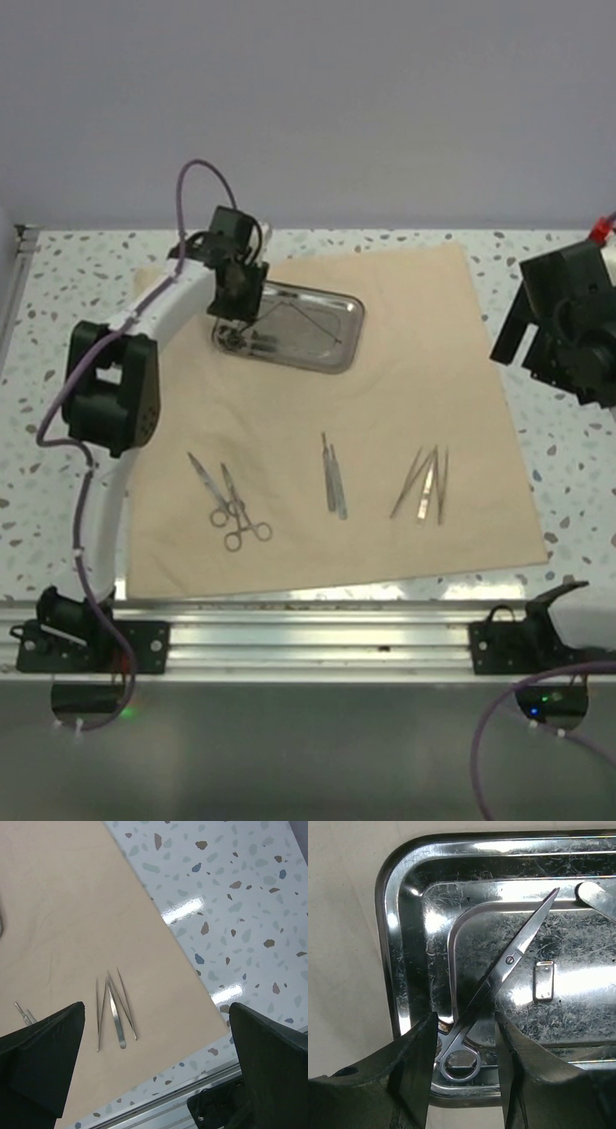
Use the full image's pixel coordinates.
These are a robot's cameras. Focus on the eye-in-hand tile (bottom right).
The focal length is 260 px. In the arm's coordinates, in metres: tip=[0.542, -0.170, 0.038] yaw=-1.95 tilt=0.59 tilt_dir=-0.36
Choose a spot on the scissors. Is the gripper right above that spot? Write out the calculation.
Scissors: at (494, 991)
Going straight down, the gripper lands at: (468, 1005)
Gap right in the image ≈ 0.017 m
Gap up in the image ≈ 0.010 m
Image right, in the arm's axes = (cos(yaw), sin(yaw)) = (cos(-1.95), sin(-1.95)) = (-0.370, -0.929)
Image up, in the arm's axes = (-sin(yaw), cos(yaw)) = (0.929, -0.370)
Move = gap right × image right + gap up × image up = 0.017 × (-0.370, -0.929) + 0.010 × (0.929, -0.370) = (0.003, -0.019) m
Target = tip + move = (0.542, -0.170) + (0.003, -0.019) = (0.545, -0.189) m
Distance to move = √(0.003² + (-0.019)²) = 0.019 m
Lined up (within 0.02 m)? 0.019 < 0.02, so yes
